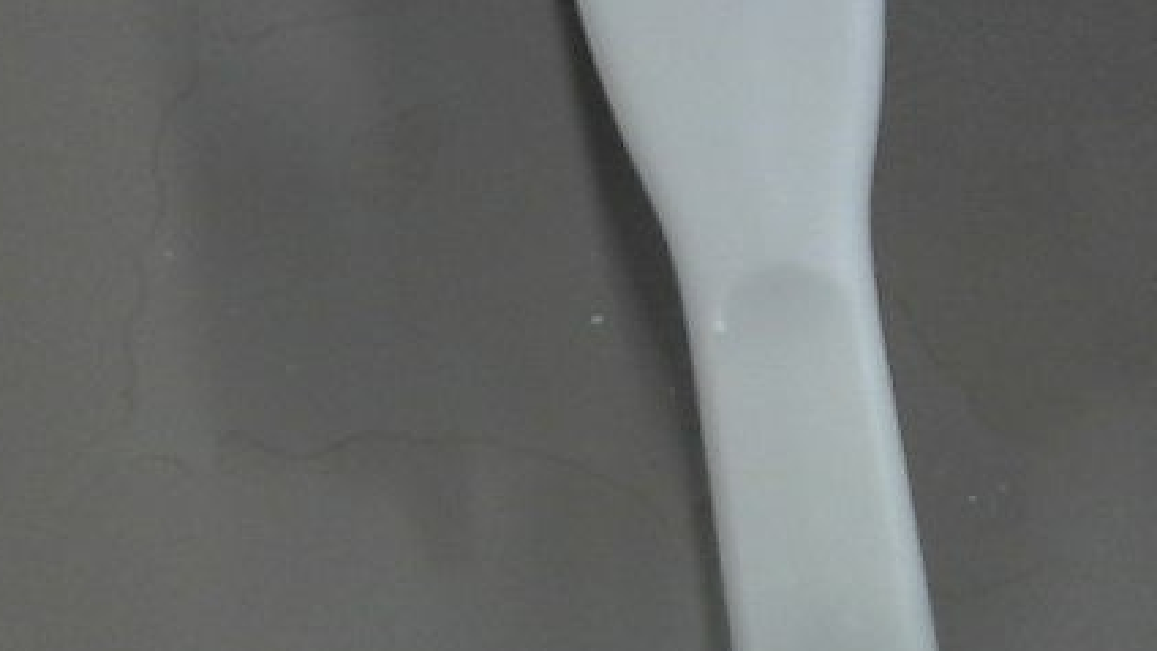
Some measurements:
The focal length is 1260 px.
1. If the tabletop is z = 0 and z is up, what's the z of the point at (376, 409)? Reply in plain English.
Its height is 0.000 m.
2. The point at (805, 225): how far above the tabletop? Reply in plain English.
It's 0.055 m up.
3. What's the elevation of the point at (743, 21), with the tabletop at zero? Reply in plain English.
Its height is 0.053 m.
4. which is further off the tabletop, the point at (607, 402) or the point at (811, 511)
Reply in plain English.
It's the point at (811, 511).
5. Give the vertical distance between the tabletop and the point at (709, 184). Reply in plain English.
It's 0.055 m up.
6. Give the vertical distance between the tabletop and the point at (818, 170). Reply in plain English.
It's 0.054 m up.
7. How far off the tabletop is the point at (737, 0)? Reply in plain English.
It's 0.053 m up.
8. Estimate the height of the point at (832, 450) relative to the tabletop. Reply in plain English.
Its height is 0.059 m.
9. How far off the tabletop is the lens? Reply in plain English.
It's 0.206 m up.
